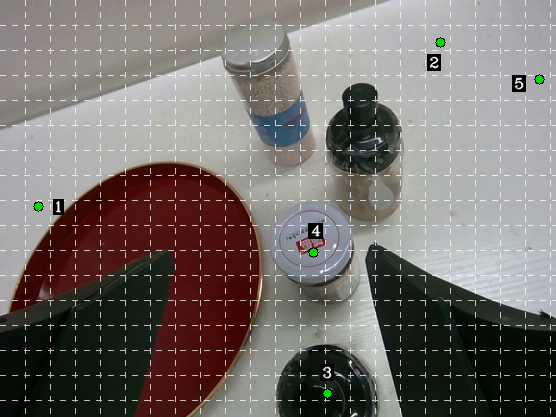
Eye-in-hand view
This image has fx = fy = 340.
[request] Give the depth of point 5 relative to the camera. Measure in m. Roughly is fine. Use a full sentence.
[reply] The estimated depth of point 5 from the camera is 0.37 metres.
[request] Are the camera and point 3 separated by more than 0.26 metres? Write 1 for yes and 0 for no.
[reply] 0
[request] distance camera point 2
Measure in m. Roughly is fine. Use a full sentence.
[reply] The camera is separated from point 2 by 0.43 metres.
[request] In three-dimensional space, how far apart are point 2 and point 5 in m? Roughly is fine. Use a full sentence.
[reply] The straight-line distance between point 2 and point 5 is 0.12 metres.
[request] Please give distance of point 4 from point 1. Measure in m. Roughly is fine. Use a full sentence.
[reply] distance from point 4 to point 1 is roughly 0.44 metres
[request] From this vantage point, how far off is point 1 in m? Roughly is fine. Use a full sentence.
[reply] The picture puts point 1 at a depth of 0.48 metres.
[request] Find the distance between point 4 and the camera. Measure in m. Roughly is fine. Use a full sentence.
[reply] Point 4 lies at roughly 0.25 metres from the camera.
